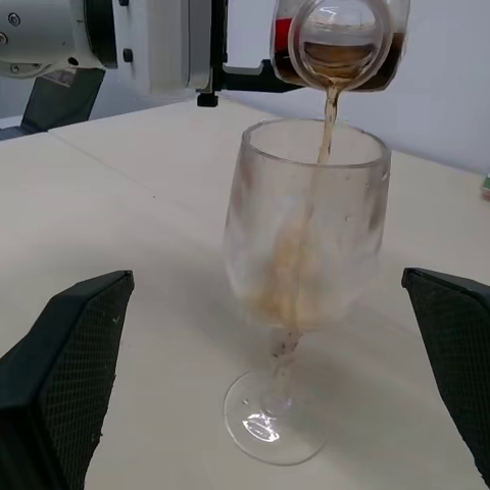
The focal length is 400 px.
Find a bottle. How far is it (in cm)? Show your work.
Pixel: (346, 41)
Endpoints: (271, 45), (403, 45)
Size in pixels = 403 − 271 = 132 px
Real size ≈ 5.1 cm
Distance = focal length × real size / size in pixels = 400 × 5.1 / 132 = 15.5 cm
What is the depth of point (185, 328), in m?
0.315
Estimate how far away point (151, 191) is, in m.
0.516
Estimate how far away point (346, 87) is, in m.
0.157
